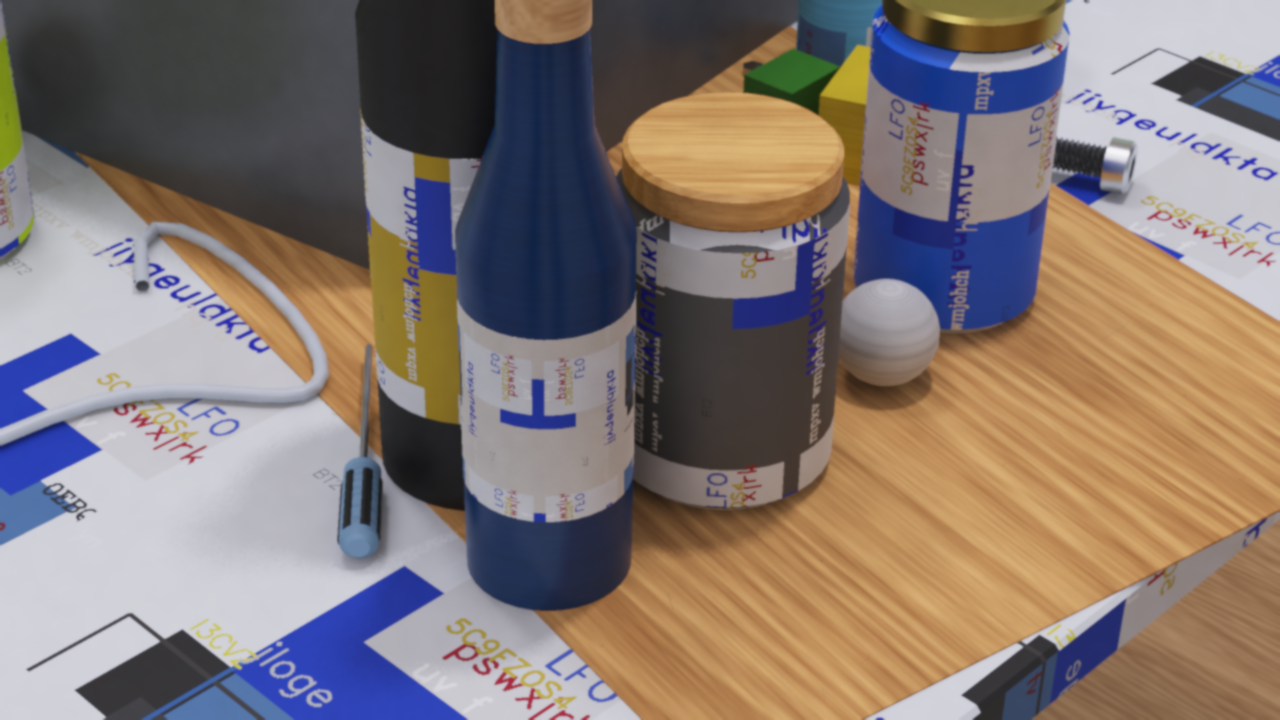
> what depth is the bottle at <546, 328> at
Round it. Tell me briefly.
Approximately 75 cm.
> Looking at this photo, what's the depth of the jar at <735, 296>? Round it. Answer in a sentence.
That's 80 cm.
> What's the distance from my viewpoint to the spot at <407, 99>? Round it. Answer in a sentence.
The depth is 77 cm.
